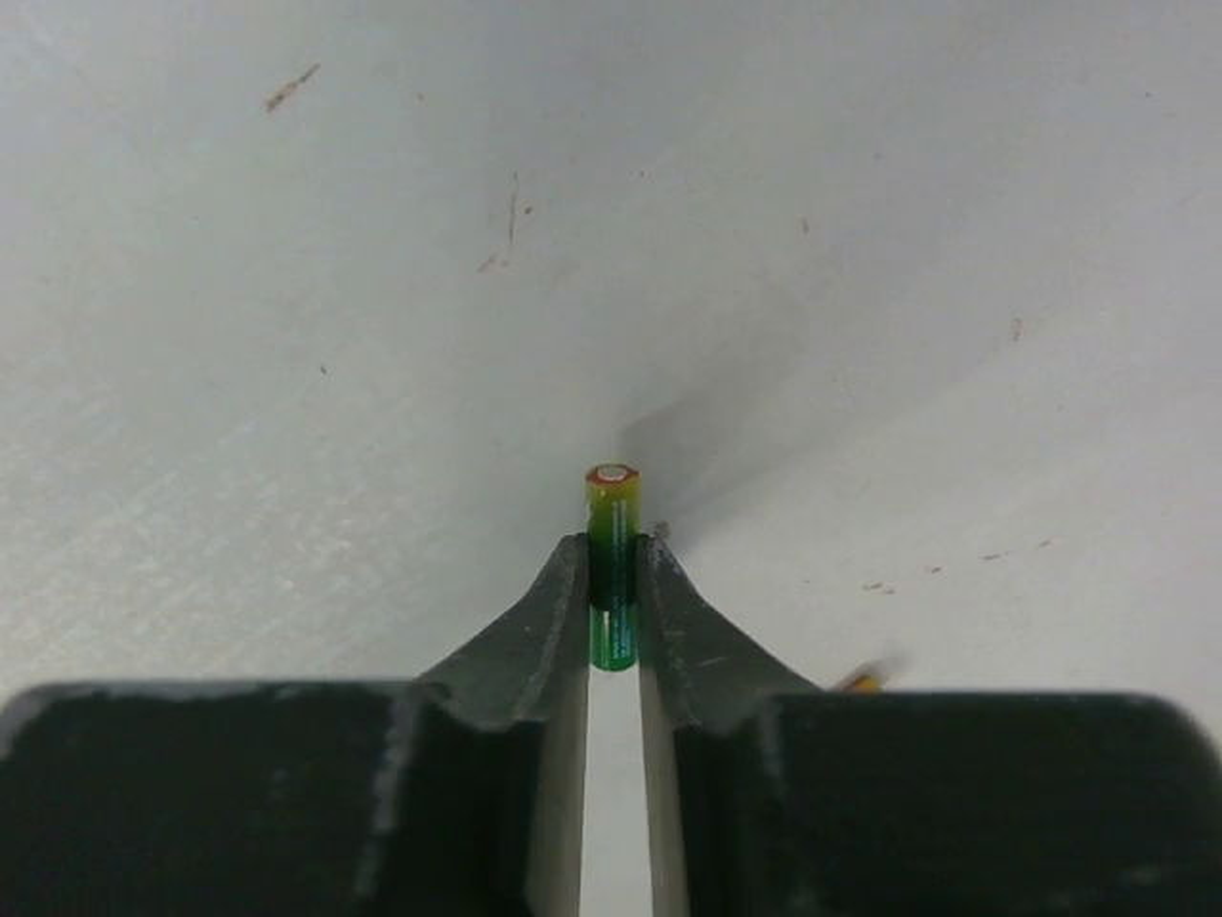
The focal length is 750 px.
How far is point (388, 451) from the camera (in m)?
0.142
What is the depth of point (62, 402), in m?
0.127
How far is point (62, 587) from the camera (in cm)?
14.0
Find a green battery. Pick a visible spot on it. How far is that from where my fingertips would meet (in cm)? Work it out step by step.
Where the fingertips would meet: pixel (613, 548), depth ≈ 14.9 cm
Green battery: pixel (613, 486), depth ≈ 14.1 cm
Forward = object depth - fingertip depth = 14.1 - 14.9 = -0.8 cm
Right of the fingertips ≈ 0.0 cm
Down from the fingertips ≈ -1.3 cm
Total distance = √(forward² + right² + down²) = √((-0.8)² + 0.0² + (-1.3)²) = 1.5 cm
